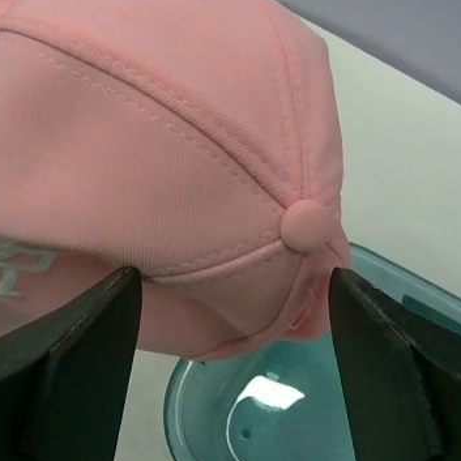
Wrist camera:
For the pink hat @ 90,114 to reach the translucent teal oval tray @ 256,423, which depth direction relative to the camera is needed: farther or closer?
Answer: farther
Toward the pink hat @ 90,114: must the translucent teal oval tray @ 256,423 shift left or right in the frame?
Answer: left
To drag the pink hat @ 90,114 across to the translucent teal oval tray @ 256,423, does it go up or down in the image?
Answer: down
